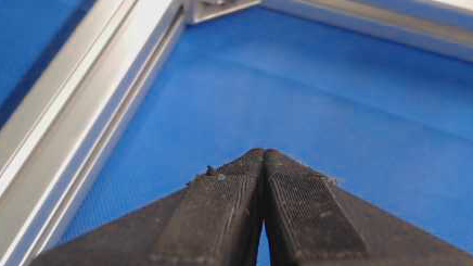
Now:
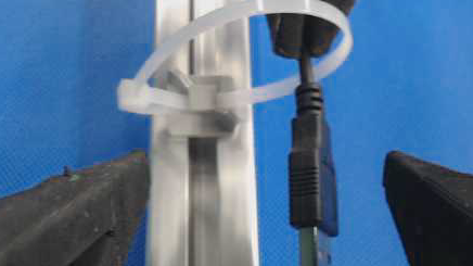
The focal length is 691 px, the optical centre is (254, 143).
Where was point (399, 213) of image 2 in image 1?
on the gripper
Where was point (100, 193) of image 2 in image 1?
on the gripper
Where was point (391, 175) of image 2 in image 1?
on the gripper
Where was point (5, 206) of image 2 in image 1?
on the gripper
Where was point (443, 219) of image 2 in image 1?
on the gripper
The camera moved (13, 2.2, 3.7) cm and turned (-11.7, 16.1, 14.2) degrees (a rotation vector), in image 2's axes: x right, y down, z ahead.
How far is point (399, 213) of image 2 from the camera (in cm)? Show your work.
In image 1: it moves with the camera, so can't triangulate
Depth ≈ 14.5 cm
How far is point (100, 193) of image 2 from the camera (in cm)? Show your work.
In image 1: it moves with the camera, so can't triangulate
Depth ≈ 12.2 cm
